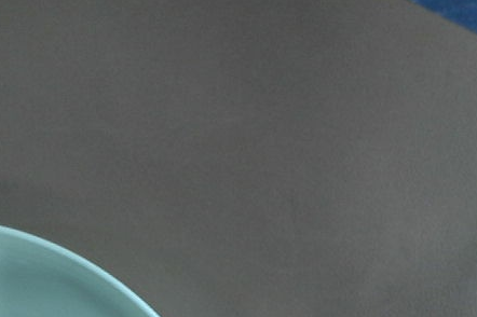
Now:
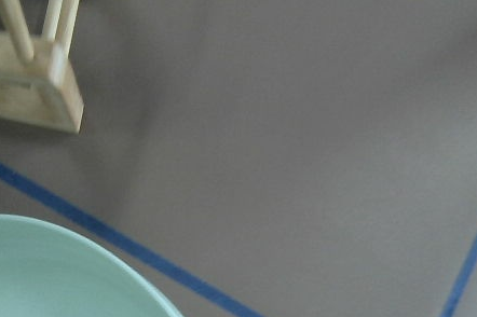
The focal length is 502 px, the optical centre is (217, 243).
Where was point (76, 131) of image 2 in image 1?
out of view
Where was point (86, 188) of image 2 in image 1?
out of view
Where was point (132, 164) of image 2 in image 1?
out of view
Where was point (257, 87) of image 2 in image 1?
out of view
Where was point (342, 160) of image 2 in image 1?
out of view
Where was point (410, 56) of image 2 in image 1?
out of view
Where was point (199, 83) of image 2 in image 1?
out of view
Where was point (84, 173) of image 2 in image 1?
out of view
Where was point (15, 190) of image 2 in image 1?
out of view
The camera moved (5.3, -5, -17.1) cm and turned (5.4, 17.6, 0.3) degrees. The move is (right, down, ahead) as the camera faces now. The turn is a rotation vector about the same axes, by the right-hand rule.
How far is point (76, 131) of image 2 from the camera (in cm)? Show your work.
Same point in image 1: out of view, so can't triangulate
Estimated depth ≈ 32.7 cm
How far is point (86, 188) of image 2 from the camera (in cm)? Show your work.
Same point in image 1: out of view, so can't triangulate
Estimated depth ≈ 32.8 cm
